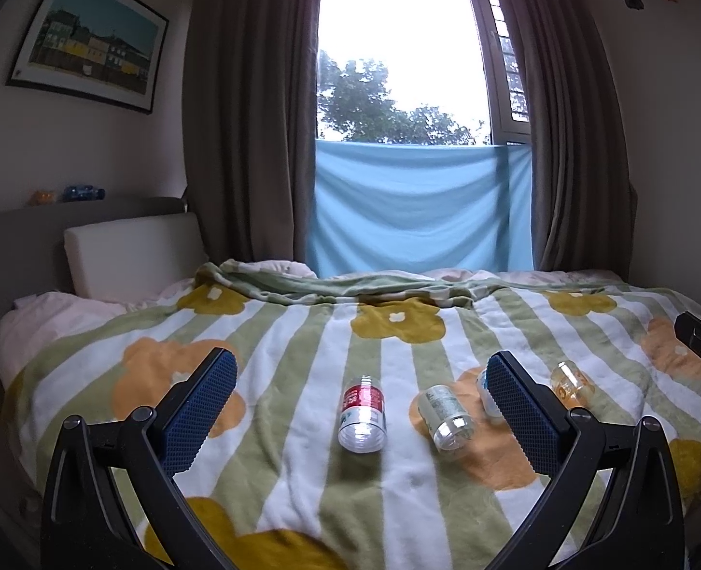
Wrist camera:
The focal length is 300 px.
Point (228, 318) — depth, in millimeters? 706 millimeters.
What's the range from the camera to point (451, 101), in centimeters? 116.1 centimeters.
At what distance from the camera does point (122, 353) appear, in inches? 16.4 inches.
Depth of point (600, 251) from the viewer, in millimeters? 1046 millimeters.
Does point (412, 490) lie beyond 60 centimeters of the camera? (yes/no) No.
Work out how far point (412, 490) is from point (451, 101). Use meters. 1.473 meters.
